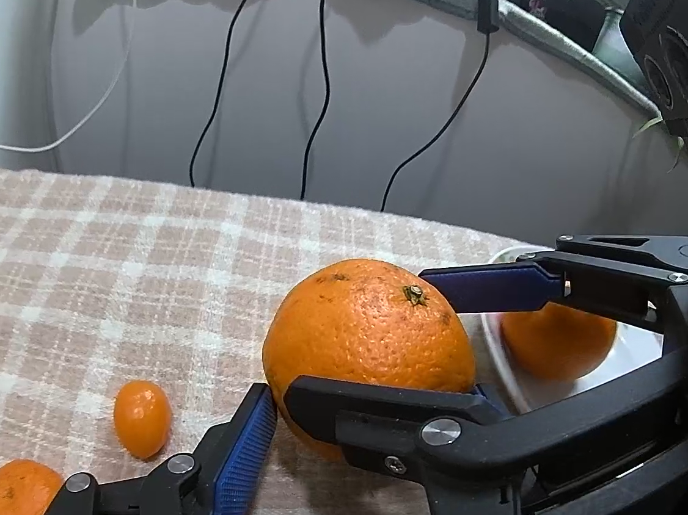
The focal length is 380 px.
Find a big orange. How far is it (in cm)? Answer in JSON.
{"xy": [371, 322], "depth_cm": 10.4}
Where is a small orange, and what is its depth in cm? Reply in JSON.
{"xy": [140, 413], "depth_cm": 11.1}
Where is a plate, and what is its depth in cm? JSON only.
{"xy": [636, 347], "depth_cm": 23.4}
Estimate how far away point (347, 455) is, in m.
0.08
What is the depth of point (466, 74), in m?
0.36
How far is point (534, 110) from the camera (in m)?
0.40
